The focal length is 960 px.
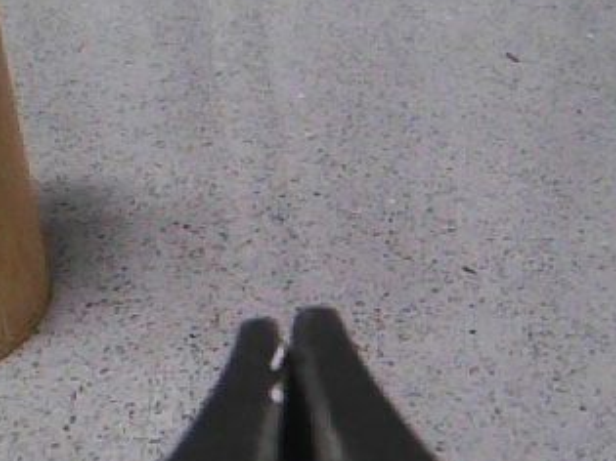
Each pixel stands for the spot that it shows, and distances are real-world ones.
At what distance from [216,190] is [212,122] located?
53 mm

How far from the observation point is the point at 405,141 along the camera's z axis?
47.0cm

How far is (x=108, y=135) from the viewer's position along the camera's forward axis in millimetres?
469

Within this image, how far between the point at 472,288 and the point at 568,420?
68 mm

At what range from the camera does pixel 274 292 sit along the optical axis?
39.2cm

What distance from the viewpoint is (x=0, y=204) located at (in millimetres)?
325

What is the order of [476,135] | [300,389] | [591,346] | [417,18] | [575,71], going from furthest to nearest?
[417,18] > [575,71] > [476,135] > [591,346] > [300,389]

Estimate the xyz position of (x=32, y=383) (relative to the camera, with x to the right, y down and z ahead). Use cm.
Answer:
(-10.0, 5.5, 35.6)

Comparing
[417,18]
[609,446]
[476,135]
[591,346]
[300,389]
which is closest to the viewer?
[300,389]

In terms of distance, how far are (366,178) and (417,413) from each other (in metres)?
0.13

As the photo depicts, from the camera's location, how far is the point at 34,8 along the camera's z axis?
56.2cm

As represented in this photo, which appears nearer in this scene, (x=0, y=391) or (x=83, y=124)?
(x=0, y=391)

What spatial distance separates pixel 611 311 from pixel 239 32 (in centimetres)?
26.7

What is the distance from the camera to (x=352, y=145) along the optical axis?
1.530 feet

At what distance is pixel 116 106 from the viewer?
1.600 ft

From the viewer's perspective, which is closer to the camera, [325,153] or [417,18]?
[325,153]

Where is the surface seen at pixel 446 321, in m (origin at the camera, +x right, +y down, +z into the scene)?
(0.054, 0.035, 0.382)

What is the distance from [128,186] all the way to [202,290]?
0.249 ft

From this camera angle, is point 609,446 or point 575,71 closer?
point 609,446

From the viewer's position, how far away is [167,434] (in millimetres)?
341

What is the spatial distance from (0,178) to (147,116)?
0.552 feet

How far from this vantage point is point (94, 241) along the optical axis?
1.353ft

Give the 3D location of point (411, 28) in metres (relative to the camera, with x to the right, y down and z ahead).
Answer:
(0.060, -0.117, 0.550)
